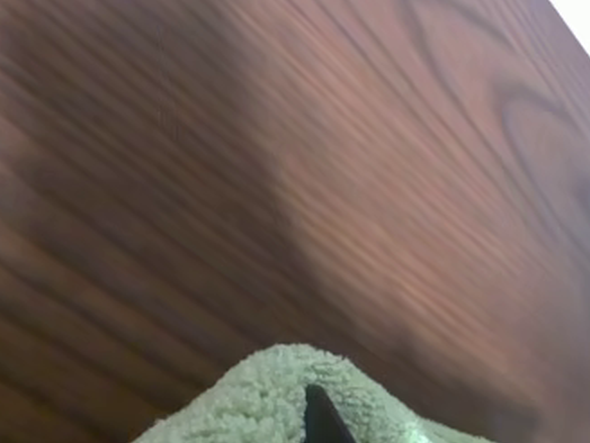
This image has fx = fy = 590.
What's the z-distance of the cloth at x=238, y=424 from the camera, in centimeters? Answer: 8.0 cm
Is point x=236, y=90 more distant from the camera than 30 cm? Answer: no
How far off is point x=371, y=87 from whoever took this picture, in centimeters? Answer: 25.6 cm
What's the distance from my viewpoint to point x=436, y=162, in centimeters? Answer: 28.1 cm
